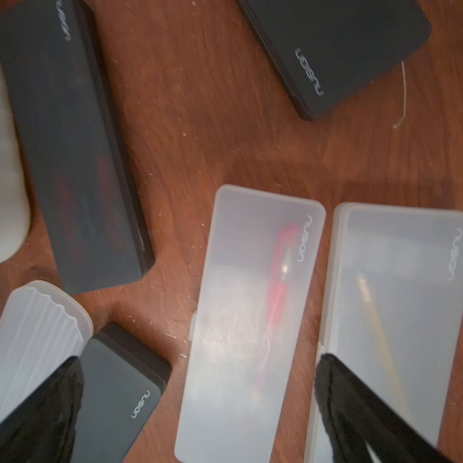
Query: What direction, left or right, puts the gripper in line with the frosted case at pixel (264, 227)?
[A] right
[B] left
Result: A
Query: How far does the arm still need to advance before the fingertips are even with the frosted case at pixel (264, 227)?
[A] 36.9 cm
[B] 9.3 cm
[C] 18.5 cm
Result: B
